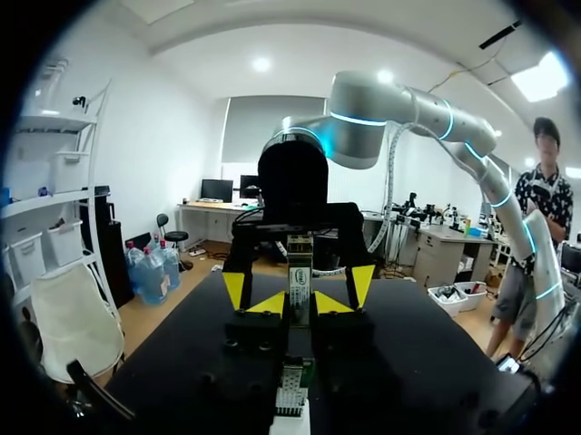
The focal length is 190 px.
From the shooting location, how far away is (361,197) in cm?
283.8

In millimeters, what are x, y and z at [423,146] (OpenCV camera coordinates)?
(2122, -1287, 2572)

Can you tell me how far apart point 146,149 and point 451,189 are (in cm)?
459.4

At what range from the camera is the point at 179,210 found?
7.891 feet

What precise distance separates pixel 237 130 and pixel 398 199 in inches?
114.21

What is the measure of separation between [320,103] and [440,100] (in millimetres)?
2933

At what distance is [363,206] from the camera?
112.27 inches

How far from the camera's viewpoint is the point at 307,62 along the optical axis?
167.4cm

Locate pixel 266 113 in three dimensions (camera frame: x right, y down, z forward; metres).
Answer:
(-0.536, -1.768, 2.738)

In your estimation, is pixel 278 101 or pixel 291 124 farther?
pixel 278 101

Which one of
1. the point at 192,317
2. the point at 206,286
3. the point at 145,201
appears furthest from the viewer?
the point at 145,201

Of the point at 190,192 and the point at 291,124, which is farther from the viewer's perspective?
the point at 190,192

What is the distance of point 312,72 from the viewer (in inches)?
75.23

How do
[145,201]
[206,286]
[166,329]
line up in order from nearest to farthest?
[166,329] < [206,286] < [145,201]

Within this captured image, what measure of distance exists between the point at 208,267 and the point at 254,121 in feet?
7.706

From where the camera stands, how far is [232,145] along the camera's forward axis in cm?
288.6

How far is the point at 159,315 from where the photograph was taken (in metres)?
1.105

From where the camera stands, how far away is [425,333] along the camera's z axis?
0.299 meters

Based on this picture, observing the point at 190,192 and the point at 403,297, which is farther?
the point at 190,192

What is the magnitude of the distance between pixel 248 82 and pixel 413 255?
3221mm

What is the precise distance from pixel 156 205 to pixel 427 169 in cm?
409.8

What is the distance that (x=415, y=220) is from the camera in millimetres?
1849

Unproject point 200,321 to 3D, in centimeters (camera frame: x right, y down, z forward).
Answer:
(-20.6, 20.8, 32.0)
